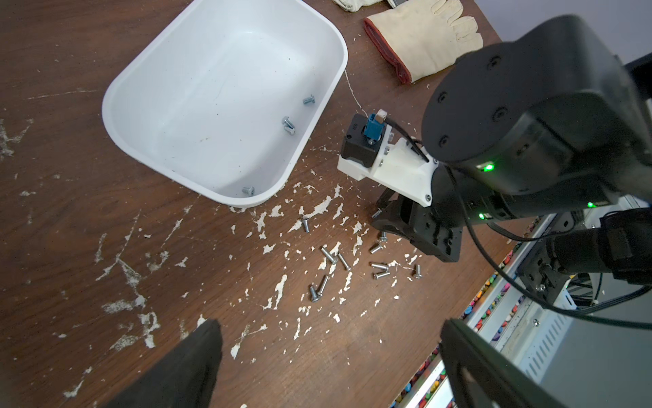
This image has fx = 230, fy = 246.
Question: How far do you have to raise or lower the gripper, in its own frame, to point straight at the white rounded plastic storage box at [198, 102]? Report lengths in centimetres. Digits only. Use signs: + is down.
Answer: -6.3

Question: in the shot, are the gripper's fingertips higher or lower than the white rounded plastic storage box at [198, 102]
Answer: lower

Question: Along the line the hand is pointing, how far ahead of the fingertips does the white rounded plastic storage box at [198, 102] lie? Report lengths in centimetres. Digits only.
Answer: 22.6

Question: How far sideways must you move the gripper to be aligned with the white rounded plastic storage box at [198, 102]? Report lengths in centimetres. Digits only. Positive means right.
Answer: -15.3

